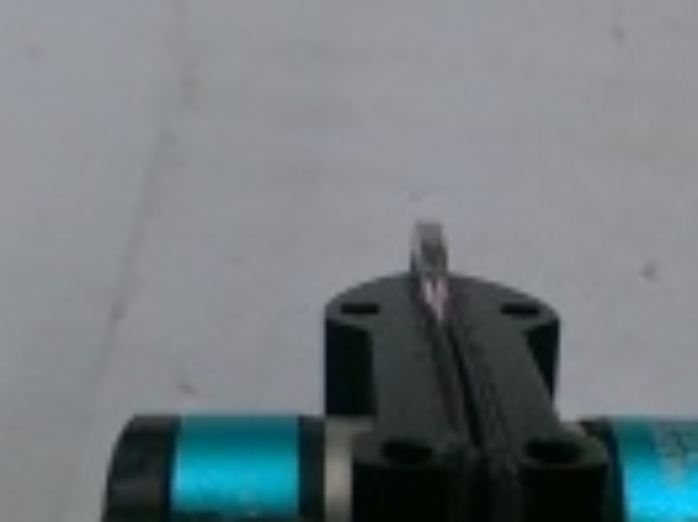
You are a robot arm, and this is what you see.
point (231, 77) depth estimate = 196 mm.
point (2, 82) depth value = 196 mm.
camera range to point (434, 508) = 78 mm.
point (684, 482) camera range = 80 mm.
